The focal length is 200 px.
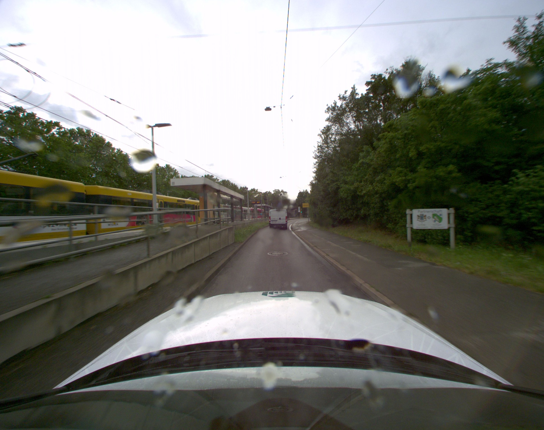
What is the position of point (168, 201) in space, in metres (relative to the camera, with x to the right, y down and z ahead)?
(-9.56, -1.07, 18.08)

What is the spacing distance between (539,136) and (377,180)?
4.79 metres

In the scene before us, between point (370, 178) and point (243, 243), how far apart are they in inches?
288

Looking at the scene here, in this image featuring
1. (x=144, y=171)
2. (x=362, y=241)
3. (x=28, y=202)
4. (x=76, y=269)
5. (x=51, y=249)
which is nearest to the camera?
(x=76, y=269)

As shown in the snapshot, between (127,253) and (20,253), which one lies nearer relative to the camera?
(20,253)

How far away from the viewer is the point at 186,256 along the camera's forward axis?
17.9 feet

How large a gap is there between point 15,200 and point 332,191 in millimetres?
14596

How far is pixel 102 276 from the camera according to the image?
120 inches

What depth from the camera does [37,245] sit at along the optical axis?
4.44 m

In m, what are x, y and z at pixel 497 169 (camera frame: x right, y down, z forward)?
(7.53, -1.48, 6.90)

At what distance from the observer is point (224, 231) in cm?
905

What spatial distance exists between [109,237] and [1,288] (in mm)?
3608

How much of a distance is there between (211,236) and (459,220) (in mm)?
9690

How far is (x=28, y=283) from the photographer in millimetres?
2853

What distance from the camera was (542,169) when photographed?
5.20m

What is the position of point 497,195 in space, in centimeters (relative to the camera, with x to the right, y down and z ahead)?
(690, -55, 632)

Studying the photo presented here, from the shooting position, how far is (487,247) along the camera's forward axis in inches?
247

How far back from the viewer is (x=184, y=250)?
5.37 metres

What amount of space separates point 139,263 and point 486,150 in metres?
12.1

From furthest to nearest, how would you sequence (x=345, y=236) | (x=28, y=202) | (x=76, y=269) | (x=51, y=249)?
(x=345, y=236)
(x=51, y=249)
(x=28, y=202)
(x=76, y=269)

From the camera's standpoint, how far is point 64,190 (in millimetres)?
9619

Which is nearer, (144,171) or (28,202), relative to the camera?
(28,202)

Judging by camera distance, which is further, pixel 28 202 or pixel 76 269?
pixel 28 202
